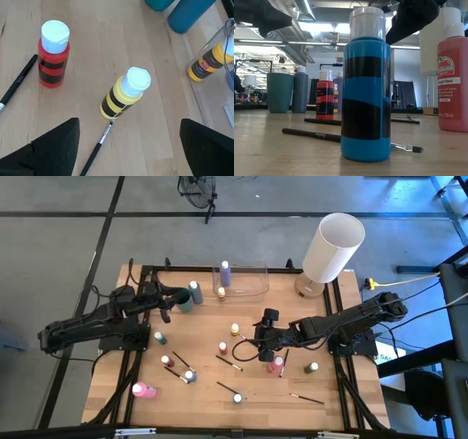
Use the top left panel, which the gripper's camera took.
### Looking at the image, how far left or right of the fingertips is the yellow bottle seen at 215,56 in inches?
5.7 inches right

